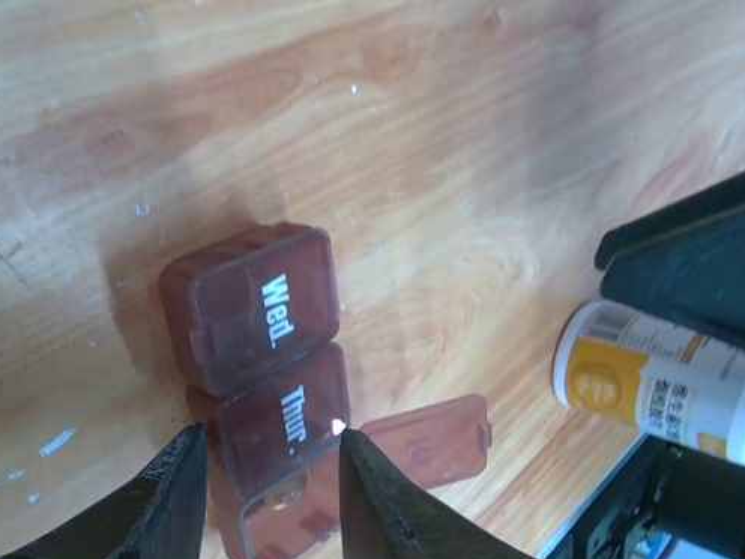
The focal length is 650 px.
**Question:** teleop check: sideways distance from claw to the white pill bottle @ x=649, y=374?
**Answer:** Around 15.1 centimetres right.

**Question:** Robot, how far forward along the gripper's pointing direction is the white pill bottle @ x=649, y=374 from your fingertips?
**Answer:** Something like 8.2 centimetres.

